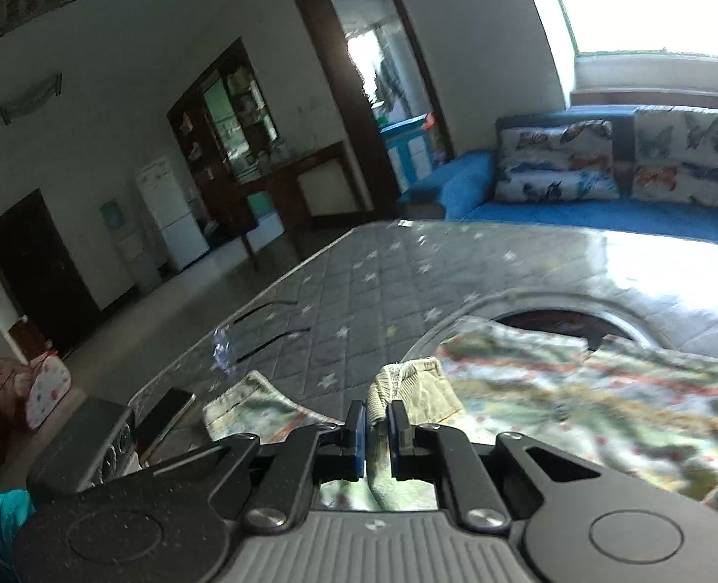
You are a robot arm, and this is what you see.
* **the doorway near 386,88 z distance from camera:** 3.82 m.
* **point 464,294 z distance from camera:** 0.51 m.
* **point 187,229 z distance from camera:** 4.37 m.
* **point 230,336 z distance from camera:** 0.65 m.
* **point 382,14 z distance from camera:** 3.49 m.
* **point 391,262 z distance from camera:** 0.68 m.
